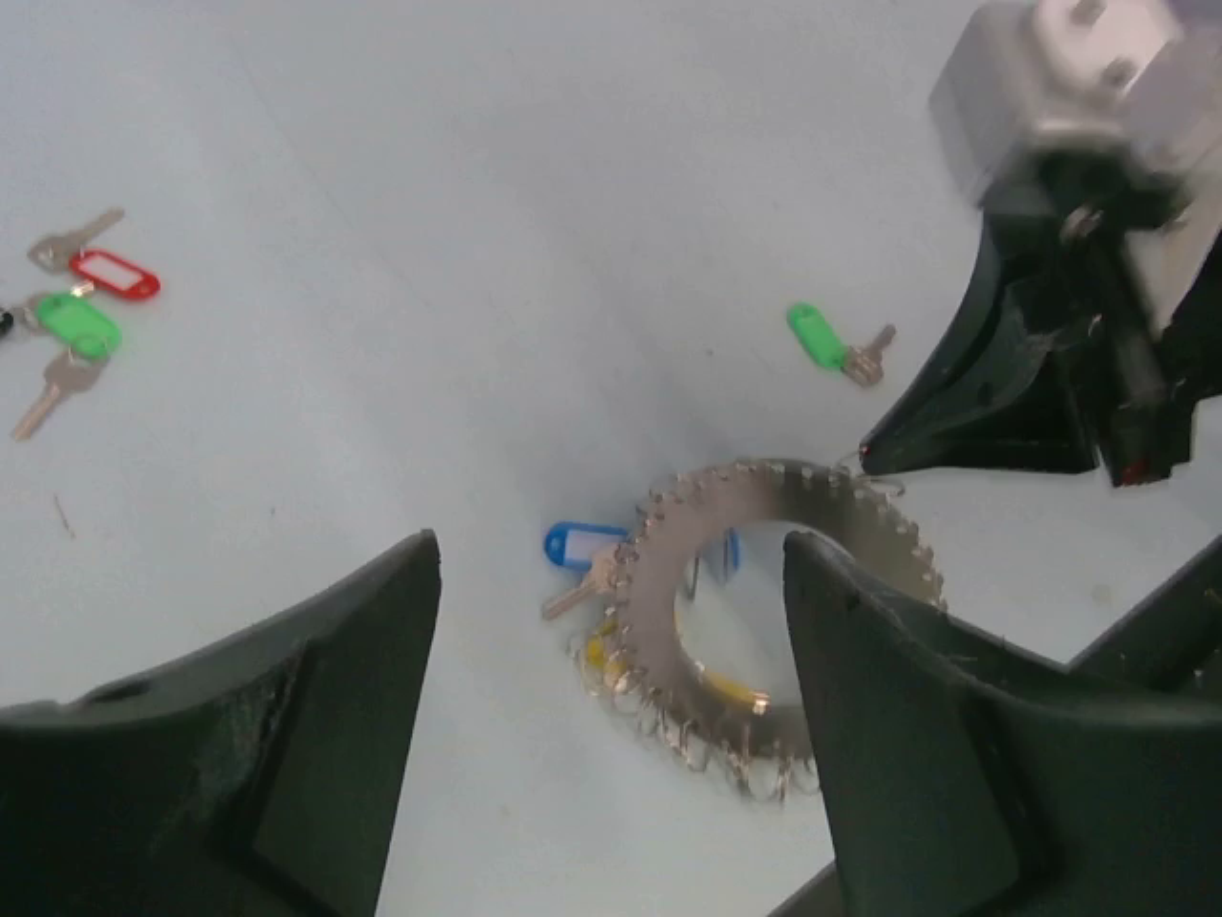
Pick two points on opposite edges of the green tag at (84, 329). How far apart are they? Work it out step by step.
True span ~ 4.7 cm
Opposite edges: (45, 298), (114, 353)
Apparent span = sqrt((114 - 45)**2 + (353 - 298)**2) = 88 px
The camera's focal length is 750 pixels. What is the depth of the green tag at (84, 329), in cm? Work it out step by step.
Depth = focal length * true span / apparent span = 750 * 4.7 / 88 = 40.1 cm
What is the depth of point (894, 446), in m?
0.284
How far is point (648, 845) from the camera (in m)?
0.321
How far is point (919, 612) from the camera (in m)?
0.105
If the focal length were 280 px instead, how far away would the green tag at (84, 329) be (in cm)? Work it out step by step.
Depth = focal length * true span / apparent span = 280 * 4.7 / 88 = 15.0 cm
